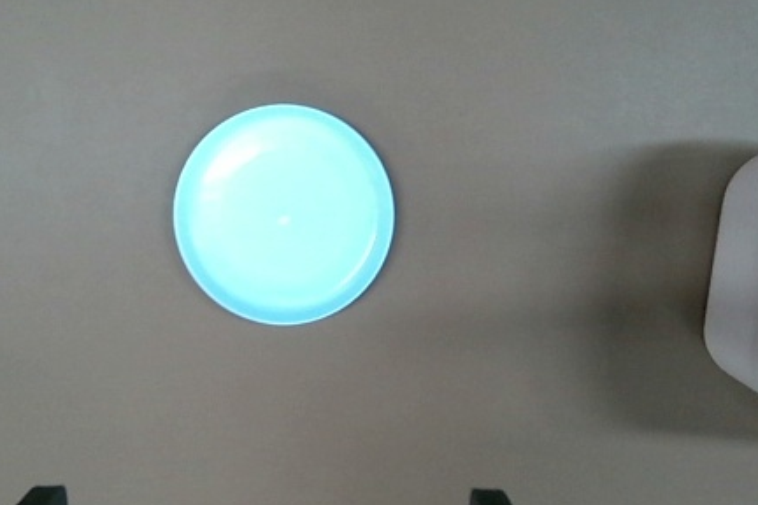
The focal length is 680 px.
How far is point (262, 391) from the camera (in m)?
0.61
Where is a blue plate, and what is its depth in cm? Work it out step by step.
Position in the image: (283, 213)
Endpoints: (172, 214), (395, 214)
Size in the image = 395 - 172 = 223 px
Physical size: about 19.0 cm
Depth = focal length * physical size / size in the image = 680 * 19.0 / 223 = 57.9 cm
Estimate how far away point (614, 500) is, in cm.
61.7
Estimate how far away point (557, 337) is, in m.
0.60
